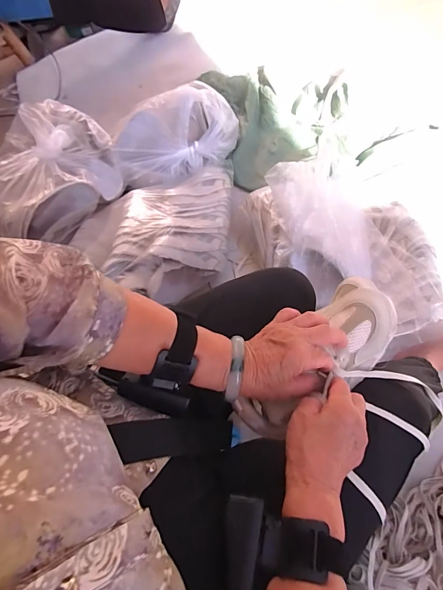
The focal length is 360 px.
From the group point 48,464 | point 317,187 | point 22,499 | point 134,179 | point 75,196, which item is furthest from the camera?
point 134,179

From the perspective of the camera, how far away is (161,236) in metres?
0.812

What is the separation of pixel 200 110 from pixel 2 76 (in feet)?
3.680

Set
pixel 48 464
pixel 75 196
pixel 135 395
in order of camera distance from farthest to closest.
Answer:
pixel 75 196
pixel 135 395
pixel 48 464

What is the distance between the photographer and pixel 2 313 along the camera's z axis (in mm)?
242

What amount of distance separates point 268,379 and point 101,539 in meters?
0.191

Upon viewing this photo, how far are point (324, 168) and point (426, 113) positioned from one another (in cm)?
53.0

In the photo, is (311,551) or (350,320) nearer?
(311,551)

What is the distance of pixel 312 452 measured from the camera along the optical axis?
291 millimetres

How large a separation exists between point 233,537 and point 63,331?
204 mm

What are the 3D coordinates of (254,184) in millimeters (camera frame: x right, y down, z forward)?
(108, -324, 1039)

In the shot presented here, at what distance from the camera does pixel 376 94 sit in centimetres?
109.6

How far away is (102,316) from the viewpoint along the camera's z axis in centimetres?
28.8

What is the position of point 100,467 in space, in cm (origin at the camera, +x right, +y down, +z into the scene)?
(-7.1, 10.5, 22.7)

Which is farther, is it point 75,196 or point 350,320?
point 75,196

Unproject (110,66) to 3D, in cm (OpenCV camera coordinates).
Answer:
(-42.2, -90.9, 148.5)

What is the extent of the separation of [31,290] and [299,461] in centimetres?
24.3

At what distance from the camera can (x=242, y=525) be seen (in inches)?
10.97

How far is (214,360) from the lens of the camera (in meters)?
0.329

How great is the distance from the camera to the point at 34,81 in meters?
1.487

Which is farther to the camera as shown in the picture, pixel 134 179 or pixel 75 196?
pixel 134 179

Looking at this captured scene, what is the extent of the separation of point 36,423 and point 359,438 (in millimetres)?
254

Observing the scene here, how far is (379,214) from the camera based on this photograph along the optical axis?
79.6cm
